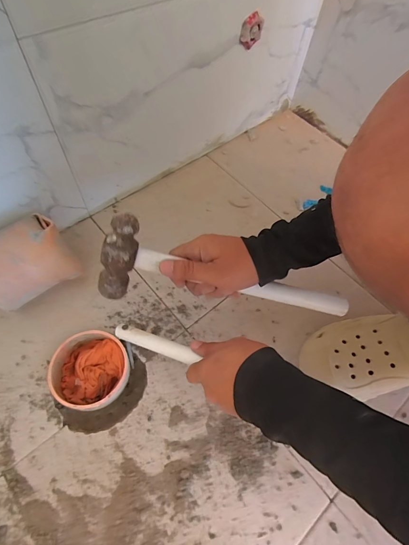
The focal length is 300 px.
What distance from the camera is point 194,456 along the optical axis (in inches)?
15.75

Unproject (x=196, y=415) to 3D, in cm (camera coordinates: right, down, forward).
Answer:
(-1.2, 20.4, 42.7)

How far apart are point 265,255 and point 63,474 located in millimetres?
378

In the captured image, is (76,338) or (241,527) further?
(76,338)

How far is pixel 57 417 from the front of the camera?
415 mm

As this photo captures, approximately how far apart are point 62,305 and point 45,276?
0.234 ft

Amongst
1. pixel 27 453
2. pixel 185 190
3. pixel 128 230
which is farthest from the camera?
pixel 185 190

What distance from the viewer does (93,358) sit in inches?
17.94

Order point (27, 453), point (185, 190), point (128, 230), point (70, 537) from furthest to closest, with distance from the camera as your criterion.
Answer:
point (185, 190) > point (27, 453) > point (70, 537) > point (128, 230)

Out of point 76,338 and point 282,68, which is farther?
point 282,68

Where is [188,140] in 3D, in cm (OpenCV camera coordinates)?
(-3.2, -27.1, 62.1)

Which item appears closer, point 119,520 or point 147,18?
point 119,520

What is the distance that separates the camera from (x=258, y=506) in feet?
1.242

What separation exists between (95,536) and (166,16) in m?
0.679

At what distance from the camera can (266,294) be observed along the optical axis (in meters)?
0.401

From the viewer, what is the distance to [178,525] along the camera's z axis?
0.363 meters

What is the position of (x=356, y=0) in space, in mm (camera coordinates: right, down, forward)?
(276, -493, 548)

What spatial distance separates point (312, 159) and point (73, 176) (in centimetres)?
51.7

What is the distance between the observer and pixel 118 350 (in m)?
0.450

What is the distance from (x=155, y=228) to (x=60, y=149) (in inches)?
8.01

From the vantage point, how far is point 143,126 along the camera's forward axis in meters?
0.513

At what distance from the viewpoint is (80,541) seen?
35.0 cm

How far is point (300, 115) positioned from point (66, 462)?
866 mm
